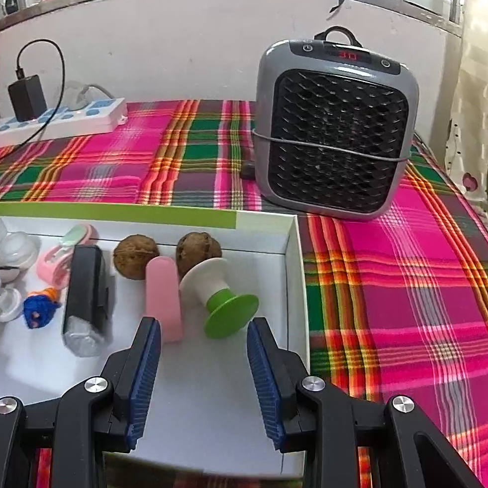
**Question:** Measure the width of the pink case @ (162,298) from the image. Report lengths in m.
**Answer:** 0.018

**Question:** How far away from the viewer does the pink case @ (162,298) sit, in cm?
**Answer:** 15.9

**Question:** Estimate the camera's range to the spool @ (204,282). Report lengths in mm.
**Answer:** 160

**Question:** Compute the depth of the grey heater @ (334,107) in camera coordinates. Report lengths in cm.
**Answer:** 16.9

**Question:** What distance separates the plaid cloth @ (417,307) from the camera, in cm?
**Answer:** 16.9

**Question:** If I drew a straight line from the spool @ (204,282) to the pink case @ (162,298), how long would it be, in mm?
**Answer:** 23

